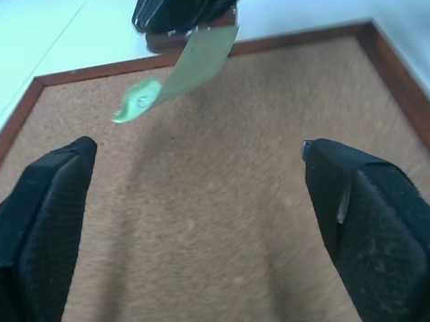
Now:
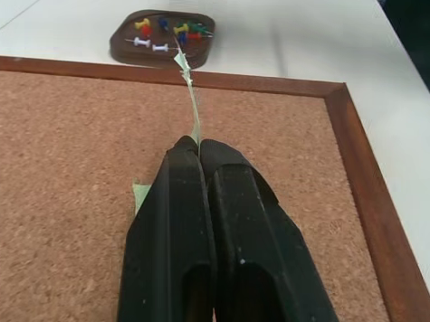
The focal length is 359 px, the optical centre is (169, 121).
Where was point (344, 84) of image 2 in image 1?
[371, 19]
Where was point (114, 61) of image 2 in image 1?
[154, 53]
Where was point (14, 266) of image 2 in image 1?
[124, 224]
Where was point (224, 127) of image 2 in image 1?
[269, 82]
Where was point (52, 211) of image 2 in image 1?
[141, 179]
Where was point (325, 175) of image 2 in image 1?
[370, 99]
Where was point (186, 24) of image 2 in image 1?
hidden
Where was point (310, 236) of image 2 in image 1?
[367, 150]
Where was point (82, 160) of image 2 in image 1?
[153, 136]
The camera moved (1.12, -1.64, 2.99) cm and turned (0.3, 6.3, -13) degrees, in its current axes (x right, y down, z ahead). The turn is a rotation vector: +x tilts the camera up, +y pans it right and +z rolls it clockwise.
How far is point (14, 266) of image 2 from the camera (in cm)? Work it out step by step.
Same point in image 1: (124, 224)
Lens distortion: small
Corrected for the turn = (124, 224) rotated by (-0.3, -6.3, 13) degrees = (60, 211)
Shift in y = 211 - 266 = -55 px
Pixels from centre = 211 - 121 = 90 px
Depth = (focal length × move down - pixels from centre × move ahead) / shift = (359 × (-1.64) - 90 × 2.99) / (-55) = (-588.76 - 269.1) / (-55) = -857.86 / (-55) = 15.6 cm
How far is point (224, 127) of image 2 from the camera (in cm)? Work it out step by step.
Same point in image 1: (269, 82)
Lens distortion: small
Corrected for the turn = (269, 82) rotated by (-0.3, -6.3, 13) degrees = (234, 103)
Shift in y = 103 - 127 = -24 px
Pixels from centre = 103 - 121 = -18 px
Depth = (focal length × move down - pixels from centre × move ahead) / shift = (359 × (-1.64) - (-18) × 2.99) / (-24) = (-588.76 - (-53.82)) / (-24) = -534.94 / (-24) = 22.3 cm
